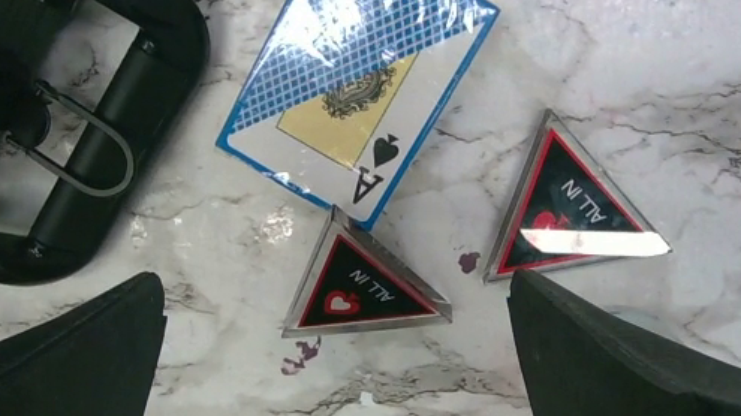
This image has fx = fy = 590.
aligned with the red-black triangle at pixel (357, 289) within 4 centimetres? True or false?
false
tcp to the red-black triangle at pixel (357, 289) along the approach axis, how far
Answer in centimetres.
about 4.0 centimetres
